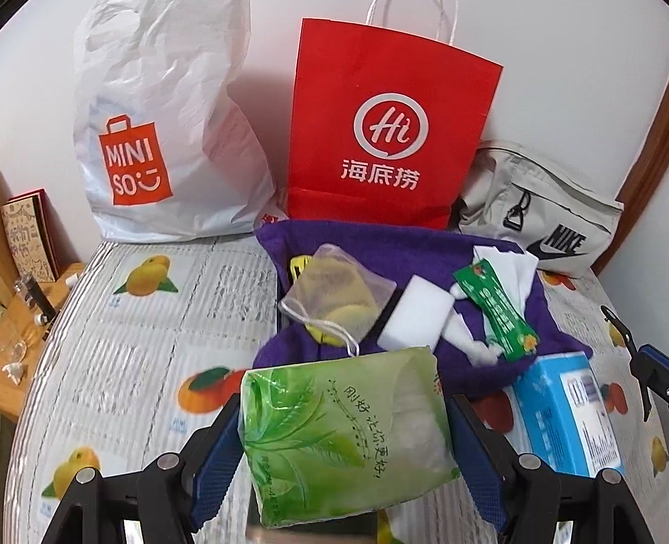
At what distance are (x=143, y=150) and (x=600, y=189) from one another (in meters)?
0.707

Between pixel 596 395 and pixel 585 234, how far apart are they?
305 mm

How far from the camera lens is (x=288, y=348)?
0.813 feet

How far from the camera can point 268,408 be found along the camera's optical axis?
92mm

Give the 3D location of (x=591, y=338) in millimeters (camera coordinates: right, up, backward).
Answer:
(406, -89, -361)

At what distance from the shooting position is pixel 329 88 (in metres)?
0.303

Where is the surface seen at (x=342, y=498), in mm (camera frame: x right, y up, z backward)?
(2, -71, -79)

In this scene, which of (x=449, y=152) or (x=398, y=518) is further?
(x=449, y=152)

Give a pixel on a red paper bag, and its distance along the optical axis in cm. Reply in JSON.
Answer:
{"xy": [388, 122], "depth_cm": 32.8}

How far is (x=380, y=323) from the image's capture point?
310 mm

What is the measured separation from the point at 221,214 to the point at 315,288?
156 mm

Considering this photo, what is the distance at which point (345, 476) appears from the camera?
0.270 ft

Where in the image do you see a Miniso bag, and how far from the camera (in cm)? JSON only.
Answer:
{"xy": [160, 133], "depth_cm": 24.1}

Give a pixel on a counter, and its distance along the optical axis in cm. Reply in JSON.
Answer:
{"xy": [149, 330], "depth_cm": 27.5}

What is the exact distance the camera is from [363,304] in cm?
28.5

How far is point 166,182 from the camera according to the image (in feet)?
0.922

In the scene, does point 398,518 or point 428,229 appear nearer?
point 398,518

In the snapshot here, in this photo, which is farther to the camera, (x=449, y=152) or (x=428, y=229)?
(x=428, y=229)

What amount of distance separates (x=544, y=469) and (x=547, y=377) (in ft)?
0.762

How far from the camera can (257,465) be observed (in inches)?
3.19
